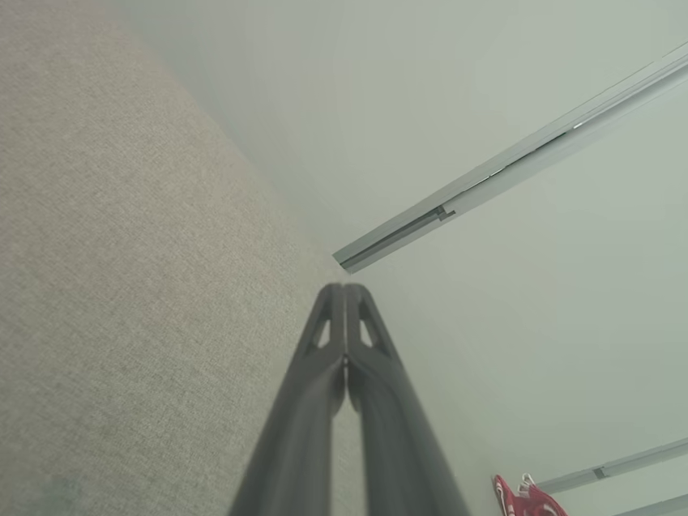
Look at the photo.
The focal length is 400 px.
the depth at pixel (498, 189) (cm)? roughly 77.9 centimeters
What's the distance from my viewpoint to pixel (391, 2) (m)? roughly 0.628 meters
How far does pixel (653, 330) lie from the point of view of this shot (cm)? roughly 91.8 centimeters
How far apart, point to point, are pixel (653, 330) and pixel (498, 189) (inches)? roughly 21.7 inches
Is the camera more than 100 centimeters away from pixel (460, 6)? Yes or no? no
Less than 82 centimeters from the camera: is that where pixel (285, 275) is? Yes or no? yes
